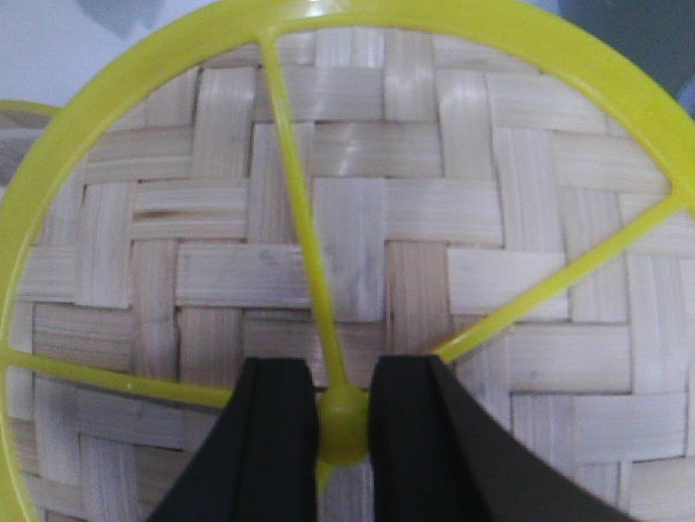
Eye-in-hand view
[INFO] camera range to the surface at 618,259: 131 millimeters
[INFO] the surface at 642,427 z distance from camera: 125 millimeters
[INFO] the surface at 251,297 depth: 127 millimeters
